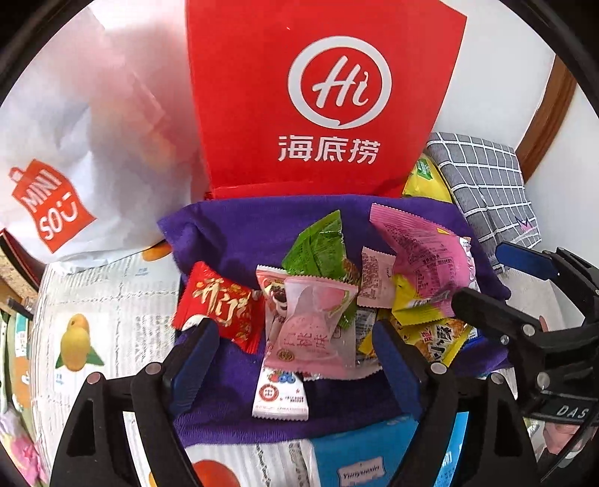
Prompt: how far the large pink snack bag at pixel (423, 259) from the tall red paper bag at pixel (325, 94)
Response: 5.7 inches

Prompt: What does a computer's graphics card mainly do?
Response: It processes and renders images for the display.

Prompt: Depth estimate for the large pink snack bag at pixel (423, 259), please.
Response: 5.9 inches

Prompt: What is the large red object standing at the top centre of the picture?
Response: A paper bag

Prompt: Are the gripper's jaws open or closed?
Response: The gripper is open, with its two fingers spread apart.

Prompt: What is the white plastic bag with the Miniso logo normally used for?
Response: Carrying shopping

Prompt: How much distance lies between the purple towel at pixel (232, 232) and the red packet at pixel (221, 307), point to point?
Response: 3.6 inches

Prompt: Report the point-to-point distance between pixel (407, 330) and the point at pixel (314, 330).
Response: 2.8 inches

